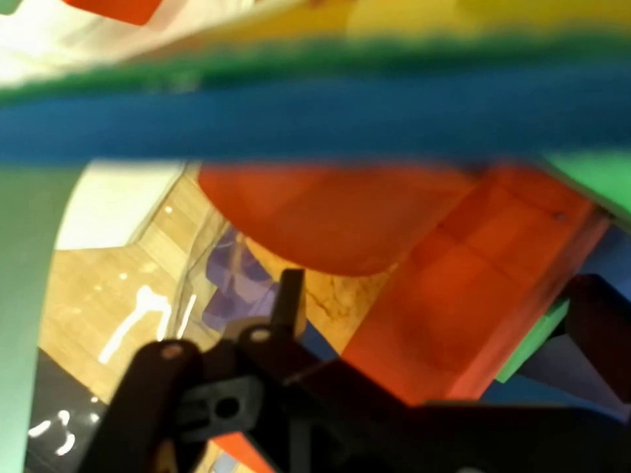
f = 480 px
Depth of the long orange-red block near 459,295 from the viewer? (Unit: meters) 0.136 m
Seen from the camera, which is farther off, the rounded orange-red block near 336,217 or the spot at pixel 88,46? the spot at pixel 88,46
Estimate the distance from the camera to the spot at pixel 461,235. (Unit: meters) 0.136 m
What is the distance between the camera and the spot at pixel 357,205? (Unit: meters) 0.117 m
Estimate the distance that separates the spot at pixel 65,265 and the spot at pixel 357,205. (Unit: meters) 0.380 m
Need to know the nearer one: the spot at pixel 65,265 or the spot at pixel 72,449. the spot at pixel 65,265
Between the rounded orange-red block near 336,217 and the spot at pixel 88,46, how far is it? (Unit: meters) 0.252 m
